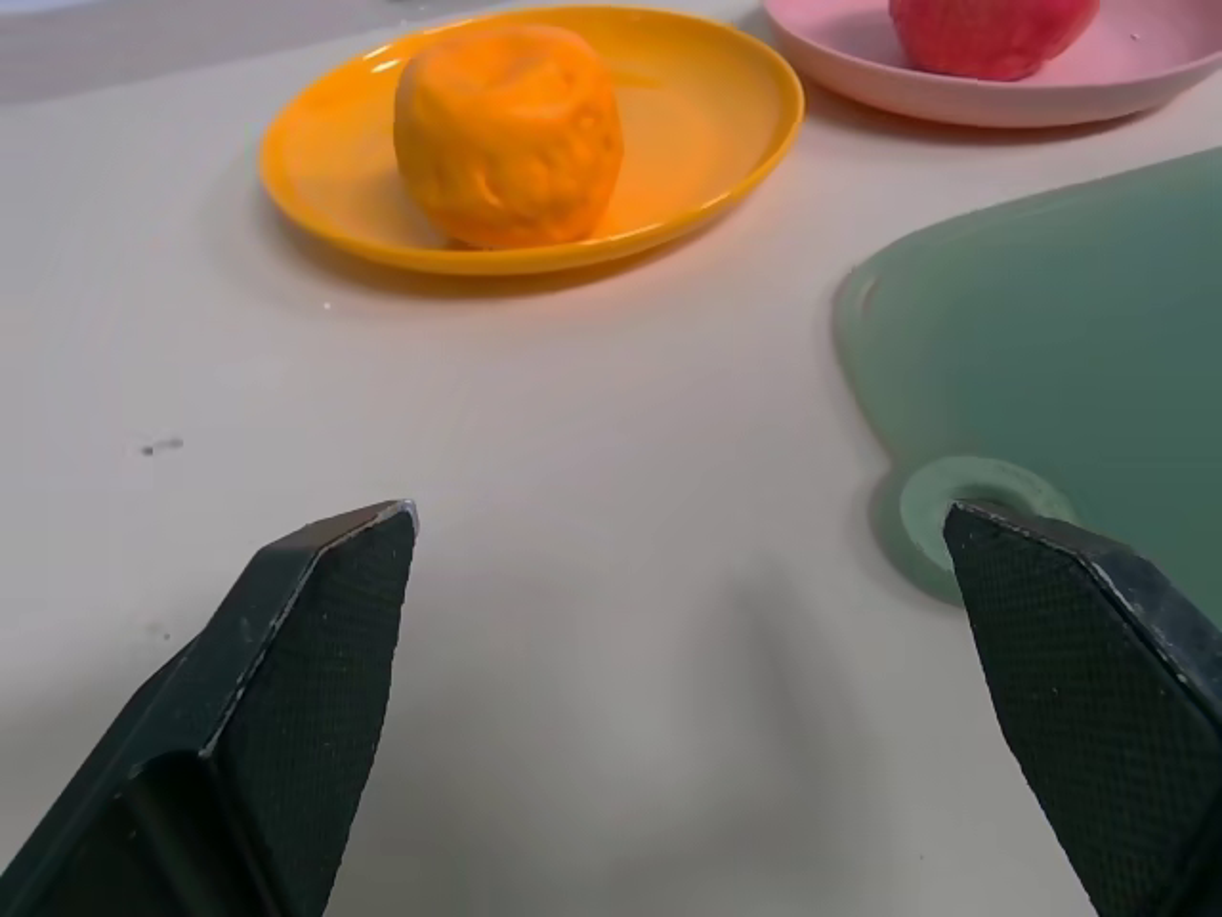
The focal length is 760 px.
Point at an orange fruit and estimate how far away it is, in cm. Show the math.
Location: (510, 130)
Opposite edges: (394, 141), (621, 133)
Size in the image = √((621 − 394)² + (141 − 133)²) = 227 px
Physical size ≈ 6.6 cm
Depth = focal length × physical size / size in the image = 760 × 6.6 / 227 = 22.1 cm
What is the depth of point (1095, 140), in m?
0.27
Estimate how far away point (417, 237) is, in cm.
25.1
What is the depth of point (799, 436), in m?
0.18
